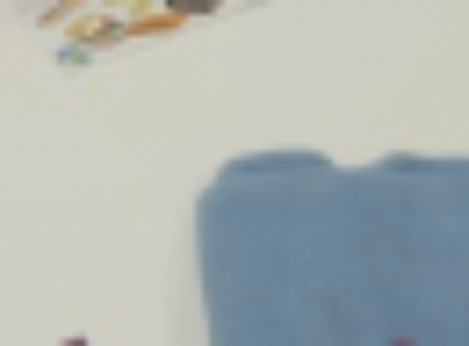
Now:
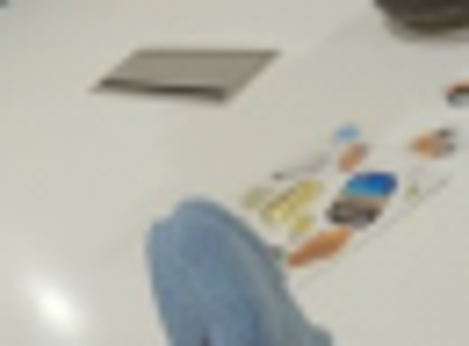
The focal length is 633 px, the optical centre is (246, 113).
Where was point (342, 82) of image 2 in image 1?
out of view
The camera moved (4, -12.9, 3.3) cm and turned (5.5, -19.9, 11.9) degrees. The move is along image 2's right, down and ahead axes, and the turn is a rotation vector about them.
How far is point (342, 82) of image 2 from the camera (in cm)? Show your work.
Match in image 1: out of view, so can't triangulate
Estimated depth ≈ 68.6 cm
